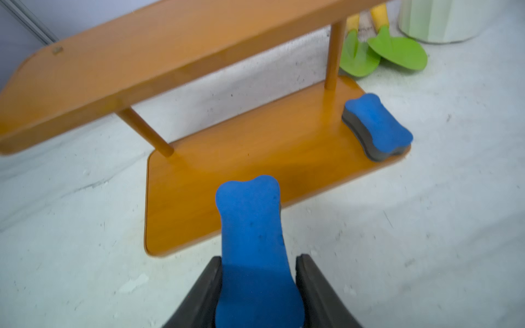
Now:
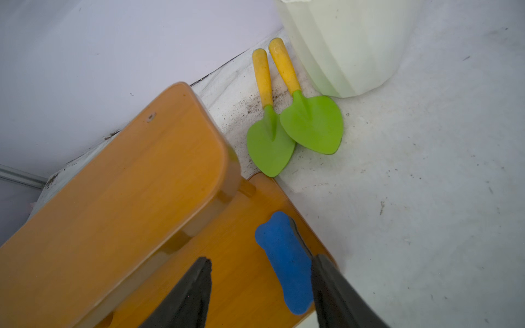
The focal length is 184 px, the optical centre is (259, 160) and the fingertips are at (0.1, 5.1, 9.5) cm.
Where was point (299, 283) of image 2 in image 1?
[387, 133]
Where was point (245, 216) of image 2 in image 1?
[323, 102]
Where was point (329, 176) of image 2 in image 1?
[404, 92]
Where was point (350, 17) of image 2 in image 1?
out of view
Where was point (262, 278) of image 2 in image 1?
[337, 142]
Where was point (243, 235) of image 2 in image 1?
[322, 113]
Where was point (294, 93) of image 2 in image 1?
[382, 27]
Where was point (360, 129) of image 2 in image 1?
[438, 67]
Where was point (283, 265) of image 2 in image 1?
[373, 122]
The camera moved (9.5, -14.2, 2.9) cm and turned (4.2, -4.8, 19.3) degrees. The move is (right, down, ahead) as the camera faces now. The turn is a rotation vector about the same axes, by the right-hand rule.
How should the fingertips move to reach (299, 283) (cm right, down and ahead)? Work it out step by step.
Match in image 1: (387, 133)
Lens distortion: small
With the camera's turn undone = (387, 133) rotated by (-4.2, 4.8, -19.3) degrees = (394, 100)
Parallax in y = 100 - 283 = -183 px
Pixels from centre = 100 - 160 = -60 px
Depth = (focal length × move down - pixels from centre × move ahead) / parallax = (184 × (-14.2) - (-60) × 2.9) / (-183) = (-2612.8 - (-174)) / (-183) = -2438.8 / (-183) = 13.3 cm
Right of the camera ≈ 2.8 cm
Down from the camera ≈ 8.3 cm
From the fingertips = (right, down, depth) - fingertips = (2.8, 8.3, 13.3) - (0.1, 5.1, 9.5) = (2.7, 3.2, 3.8) cm
Between the fingers? no
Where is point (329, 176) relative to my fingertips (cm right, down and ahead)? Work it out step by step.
Match in image 1: (404, 92)
Lens distortion: small
With the camera's turn undone = (404, 92) rotated by (-4.2, 4.8, -19.3) degrees = (394, 55)
Parallax in y = 55 - 176 = -121 px
Pixels from centre = 55 - 160 = -105 px
Depth = (focal length × move down - pixels from centre × move ahead) / parallax = (184 × (-14.2) - (-105) × 2.9) / (-121) = (-2612.8 - (-304.5)) / (-121) = -2308.3 / (-121) = 19.1 cm
Right of the camera = (x - centre x) × depth / focal length = (329 - 259) × 19.1 / 184 = 7.3 cm
Down from the camera = (y - centre y) × depth / focal length = (176 - 160) × 19.1 / 184 = 1.7 cm
From the fingertips = (right, down, depth) - fingertips = (7.3, 1.7, 19.1) - (0.1, 5.1, 9.5) = (7.2, -3.4, 9.6) cm
Between the fingers? no
